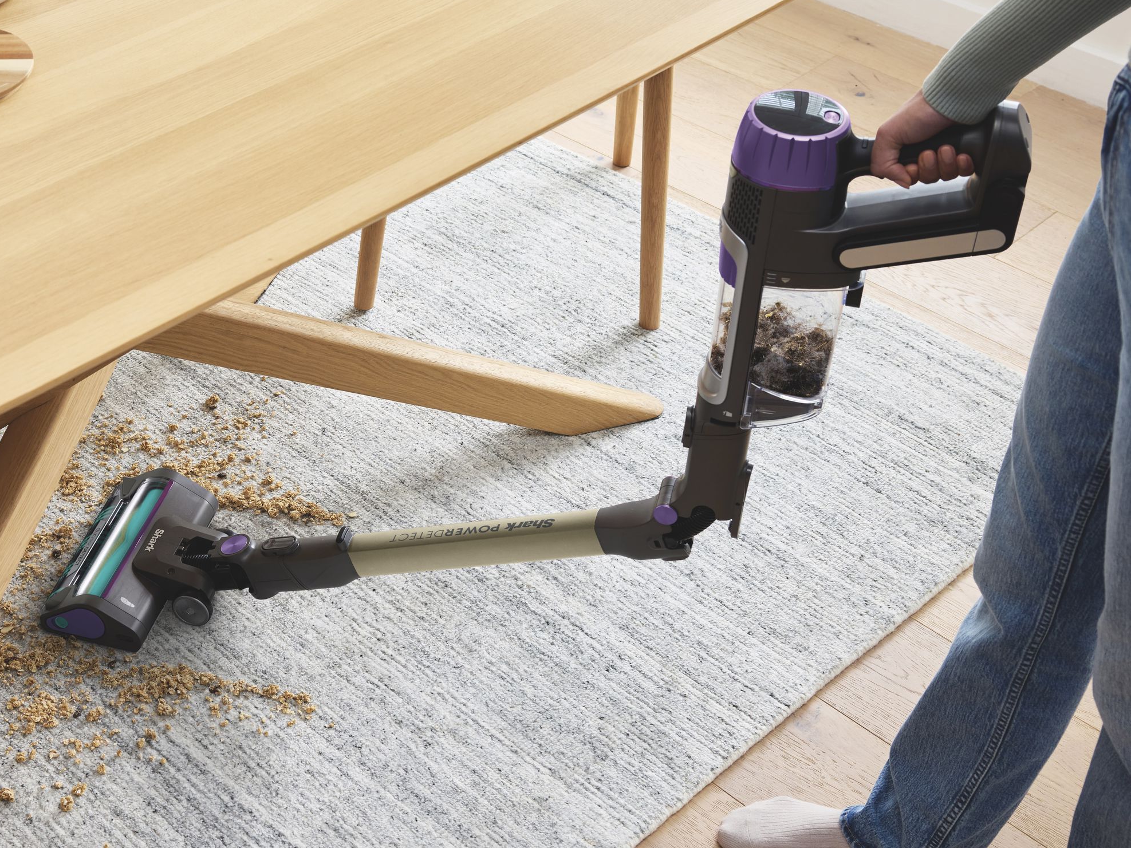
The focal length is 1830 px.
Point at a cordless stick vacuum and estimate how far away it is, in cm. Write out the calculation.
Location: (734, 394)
Opposite edges: (67, 634), (1029, 167)
Span in the image = √((1029 - 67)² + (634 - 167)²) = 1069 px
Real span ≈ 93.6 cm
Distance = focal length × real span / span in the image = 1830 × 93.6 / 1069 = 160.2 cm
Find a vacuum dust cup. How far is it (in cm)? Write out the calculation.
Location: (778, 350)
Opposite edges: (771, 424), (785, 288)
Span in the image = √((785 - 771)² + (424 - 288)²) = 137 px
Real span ≈ 11.9 cm
Distance = focal length × real span / span in the image = 1830 × 11.9 / 137 = 159.0 cm
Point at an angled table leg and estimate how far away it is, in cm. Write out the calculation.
Location: (399, 367)
Opposite edges: (139, 347), (654, 417)
Span in the image = √((654 - 139)² + (417 - 347)²) = 520 px
Real span ≈ 63.2 cm
Distance = focal length × real span / span in the image = 1830 × 63.2 / 520 = 222.4 cm
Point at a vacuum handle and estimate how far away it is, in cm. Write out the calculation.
Location: (939, 202)
Opposite edges: (837, 244), (1029, 156)
Span in the image = √((1029 - 837)² + (244 - 156)²) = 211 px
Real span ≈ 16.7 cm
Distance = focal length × real span / span in the image = 1830 × 16.7 / 211 = 144.8 cm
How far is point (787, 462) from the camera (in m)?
2.42
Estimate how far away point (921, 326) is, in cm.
269.3
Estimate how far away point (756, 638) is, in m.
2.17
